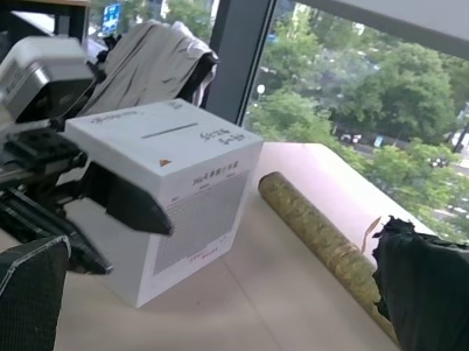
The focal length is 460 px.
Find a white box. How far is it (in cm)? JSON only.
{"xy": [177, 151], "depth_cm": 39.8}
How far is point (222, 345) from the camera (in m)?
0.410
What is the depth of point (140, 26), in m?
1.122
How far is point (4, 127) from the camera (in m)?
0.267
